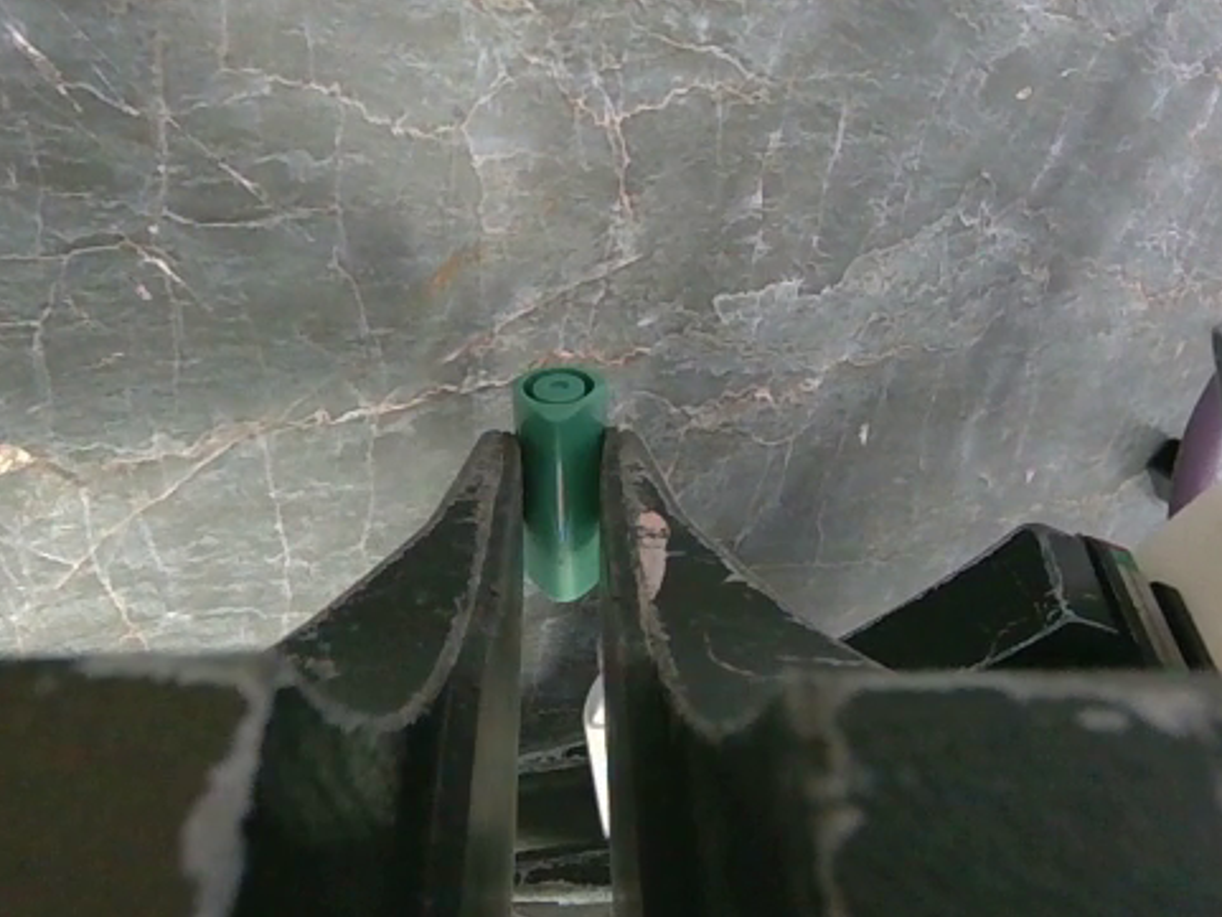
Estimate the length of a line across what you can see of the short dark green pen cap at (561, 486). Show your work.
Physical size ~ 3.2 cm
Edge pixels: (561, 367), (561, 600)
Size in pixels = 600 - 367 = 233 px
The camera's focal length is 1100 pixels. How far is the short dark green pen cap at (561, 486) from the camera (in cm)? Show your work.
Distance = focal length * physical size / size in pixels = 1100 * 3.2 / 233 = 15.1 cm
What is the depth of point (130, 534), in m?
0.149
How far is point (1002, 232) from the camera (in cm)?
22.7
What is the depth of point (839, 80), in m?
0.183
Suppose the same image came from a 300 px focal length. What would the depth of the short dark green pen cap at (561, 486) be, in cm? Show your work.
Distance = focal length * physical size / size in pixels = 300 * 3.2 / 233 = 4.1 cm
